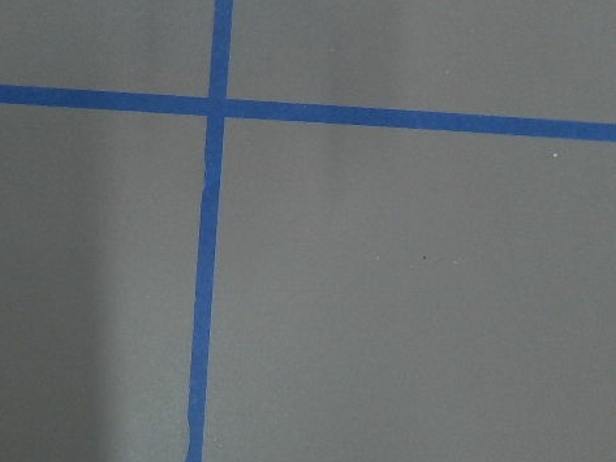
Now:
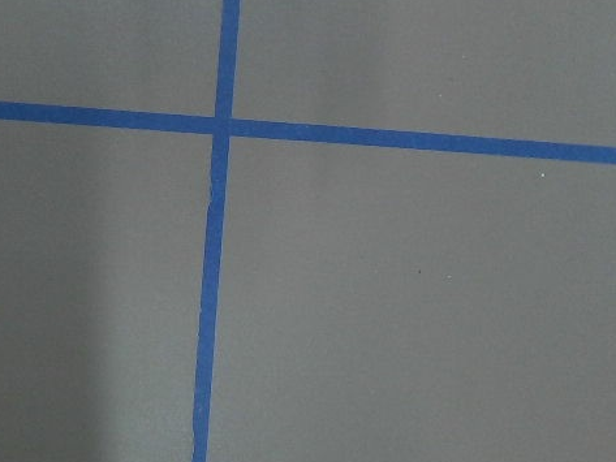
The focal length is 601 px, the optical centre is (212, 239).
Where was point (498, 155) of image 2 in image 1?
[508, 135]
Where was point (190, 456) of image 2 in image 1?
[186, 448]
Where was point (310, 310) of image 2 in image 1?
[310, 298]
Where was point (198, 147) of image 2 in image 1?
[192, 129]
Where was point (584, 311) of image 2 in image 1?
[599, 299]
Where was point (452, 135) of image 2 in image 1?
[460, 115]
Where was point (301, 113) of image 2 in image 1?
[299, 93]
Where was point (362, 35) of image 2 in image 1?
[364, 9]
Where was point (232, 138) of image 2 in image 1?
[227, 119]
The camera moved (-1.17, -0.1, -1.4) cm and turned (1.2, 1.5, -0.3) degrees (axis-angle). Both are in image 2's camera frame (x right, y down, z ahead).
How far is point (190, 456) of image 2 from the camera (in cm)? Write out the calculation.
Same point in image 1: (186, 448)
Lens distortion: small
Without the rotation = (186, 448) rotated by (-1.2, -1.5, 0.3) degrees = (169, 462)
Parallax in x = 169 - 190 = -21 px
Pixels from centre = 169 - 212 = -43 px
Depth = (focal length * move right - pixels from centre * move ahead) / parallax = (601 * (-1.17) - (-43) * (-1.4)) / (-21) = (-703.17 - 60.2) / (-21) = -763.37 / (-21) = 36.4 cm
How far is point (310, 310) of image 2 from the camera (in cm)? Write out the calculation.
Same point in image 1: (310, 298)
Lens distortion: small
Without the rotation = (310, 298) rotated by (-1.2, -1.5, 0.3) degrees = (294, 311)
Parallax in x = 294 - 310 = -16 px
Pixels from centre = 294 - 212 = 82 px
Depth = (focal length * move right - pixels from centre * move ahead) / parallax = (601 * (-1.17) - 82 * (-1.4)) / (-16) = (-703.17 - (-114.8)) / (-16) = -588.37 / (-16) = 36.8 cm
